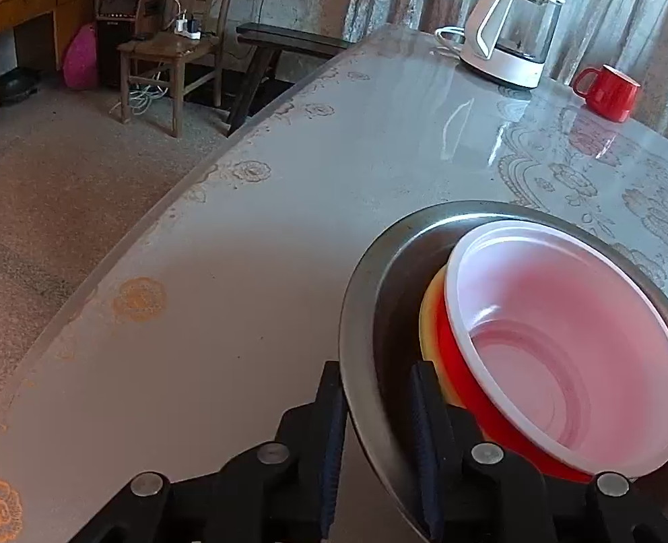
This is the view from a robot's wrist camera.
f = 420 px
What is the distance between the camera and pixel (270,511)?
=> 66 millimeters
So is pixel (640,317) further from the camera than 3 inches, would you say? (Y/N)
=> Y
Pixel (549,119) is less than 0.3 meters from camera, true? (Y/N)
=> N
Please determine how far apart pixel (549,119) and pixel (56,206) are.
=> 1646 millimeters
